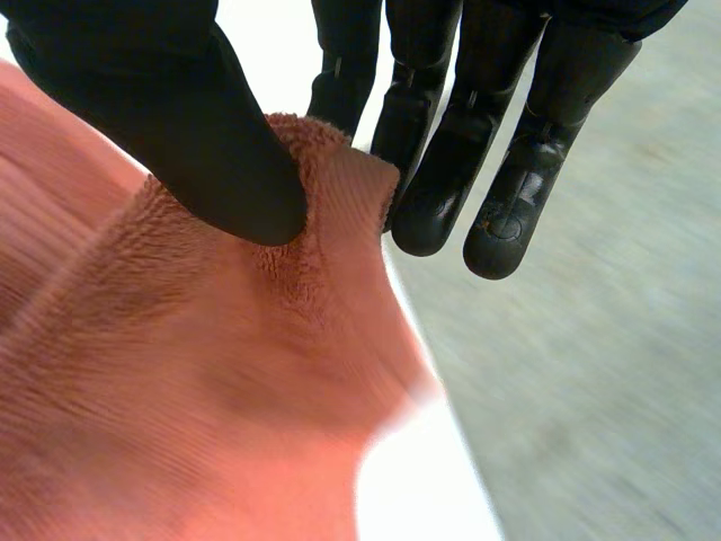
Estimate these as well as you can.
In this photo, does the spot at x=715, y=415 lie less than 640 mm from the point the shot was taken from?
yep
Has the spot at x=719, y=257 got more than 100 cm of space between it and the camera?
nope
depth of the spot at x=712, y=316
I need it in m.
0.50 m
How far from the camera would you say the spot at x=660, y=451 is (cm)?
47 cm
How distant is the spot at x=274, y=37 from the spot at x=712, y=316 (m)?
0.67 m
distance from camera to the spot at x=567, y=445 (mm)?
518 mm
